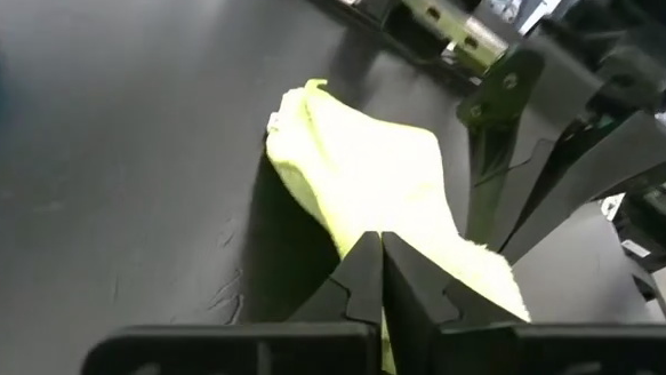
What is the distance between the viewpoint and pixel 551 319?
0.27 meters

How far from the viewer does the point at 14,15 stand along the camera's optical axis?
0.25 metres

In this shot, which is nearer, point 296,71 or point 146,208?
point 146,208

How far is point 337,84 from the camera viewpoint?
14.65 inches

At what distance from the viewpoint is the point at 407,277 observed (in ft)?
0.25

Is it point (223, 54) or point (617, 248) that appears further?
point (617, 248)

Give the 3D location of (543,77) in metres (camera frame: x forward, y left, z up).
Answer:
(0.125, -0.073, 0.038)

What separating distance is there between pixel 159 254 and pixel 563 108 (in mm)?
187

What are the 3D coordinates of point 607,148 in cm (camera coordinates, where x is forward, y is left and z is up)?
(12.6, -9.7, 1.4)

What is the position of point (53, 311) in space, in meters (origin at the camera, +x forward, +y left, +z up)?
(0.152, 0.113, -0.050)

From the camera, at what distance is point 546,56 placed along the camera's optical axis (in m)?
0.12

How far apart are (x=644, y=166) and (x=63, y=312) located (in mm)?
230

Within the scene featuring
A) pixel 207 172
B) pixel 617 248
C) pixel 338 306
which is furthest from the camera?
pixel 617 248

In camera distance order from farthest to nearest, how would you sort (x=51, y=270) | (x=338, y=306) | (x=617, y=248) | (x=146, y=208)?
(x=617, y=248) > (x=146, y=208) > (x=51, y=270) > (x=338, y=306)

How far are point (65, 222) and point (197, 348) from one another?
0.18 m

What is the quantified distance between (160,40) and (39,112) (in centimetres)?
12.0

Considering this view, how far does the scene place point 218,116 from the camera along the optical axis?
26.9cm

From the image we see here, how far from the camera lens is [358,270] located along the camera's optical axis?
0.08 m

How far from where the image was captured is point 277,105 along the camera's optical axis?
30.6 centimetres

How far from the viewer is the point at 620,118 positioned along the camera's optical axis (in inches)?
4.97

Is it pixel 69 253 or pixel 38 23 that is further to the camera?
pixel 38 23

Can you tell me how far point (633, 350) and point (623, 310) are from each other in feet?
1.23

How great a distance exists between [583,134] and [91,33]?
1.035 ft
